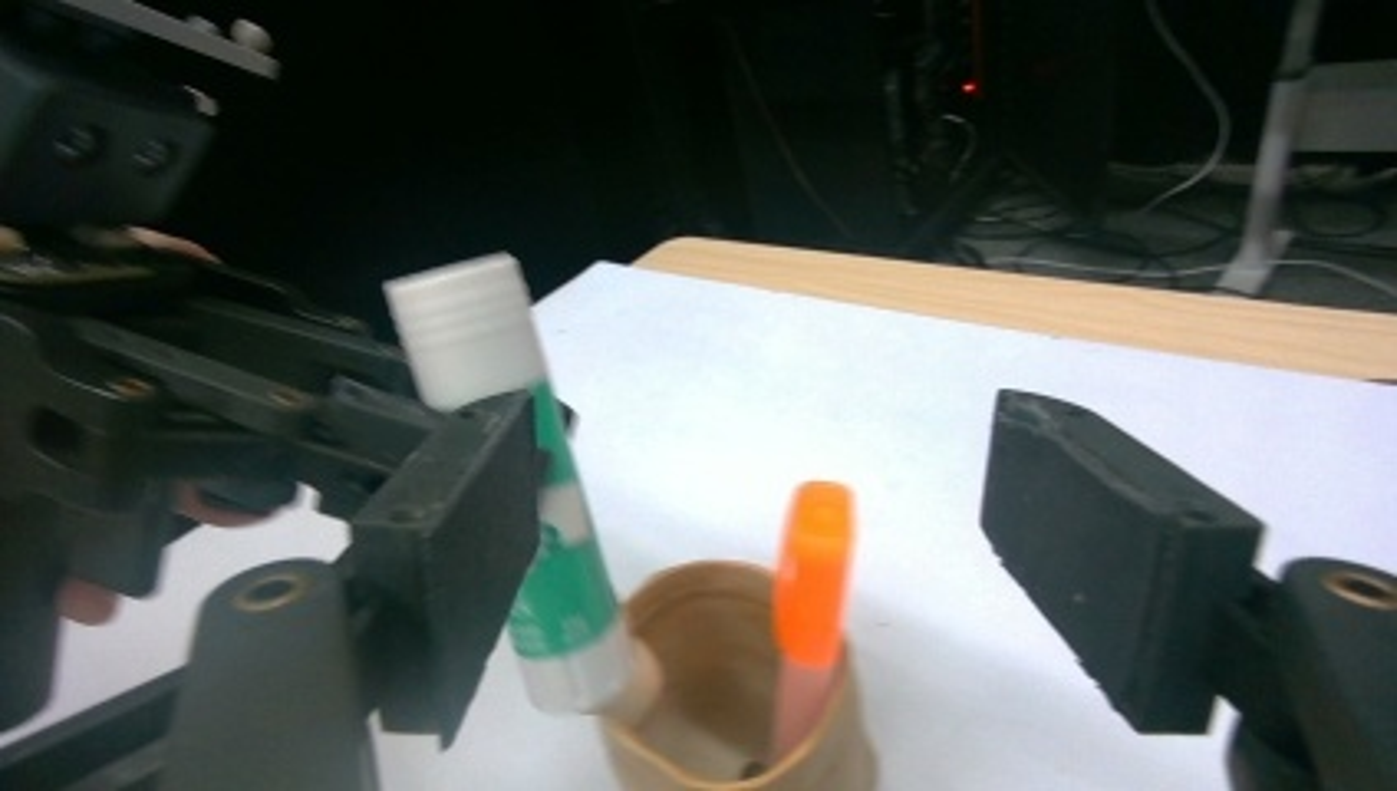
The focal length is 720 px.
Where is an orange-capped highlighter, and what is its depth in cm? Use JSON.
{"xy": [818, 548], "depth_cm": 15.9}
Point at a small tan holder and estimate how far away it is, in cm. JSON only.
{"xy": [690, 749], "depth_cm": 24.6}
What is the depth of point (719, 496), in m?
0.36
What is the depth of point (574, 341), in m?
0.54
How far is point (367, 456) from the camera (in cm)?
12.3
